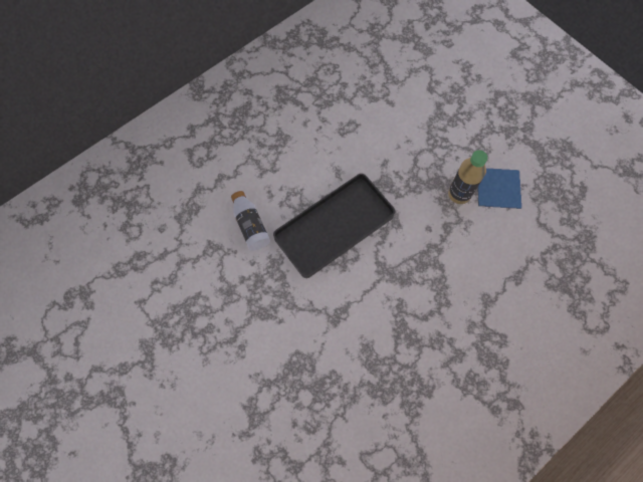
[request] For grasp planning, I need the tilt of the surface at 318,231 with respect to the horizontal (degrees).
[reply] 0 degrees
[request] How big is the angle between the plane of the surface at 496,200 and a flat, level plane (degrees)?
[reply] 1 degree
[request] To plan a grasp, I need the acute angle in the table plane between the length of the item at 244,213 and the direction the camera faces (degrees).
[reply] 24 degrees
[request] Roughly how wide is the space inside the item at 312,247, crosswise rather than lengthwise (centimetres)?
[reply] 11.3 centimetres
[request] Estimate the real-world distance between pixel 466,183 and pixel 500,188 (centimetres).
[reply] 13.8 centimetres
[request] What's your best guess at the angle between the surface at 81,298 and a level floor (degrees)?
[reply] 0 degrees
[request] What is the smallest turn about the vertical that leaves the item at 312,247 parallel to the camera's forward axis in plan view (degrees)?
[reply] 54 degrees
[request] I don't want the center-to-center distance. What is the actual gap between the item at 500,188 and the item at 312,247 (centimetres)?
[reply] 18.3 centimetres
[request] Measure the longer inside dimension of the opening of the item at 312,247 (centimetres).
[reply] 23.3 centimetres
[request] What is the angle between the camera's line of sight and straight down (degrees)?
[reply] 21 degrees
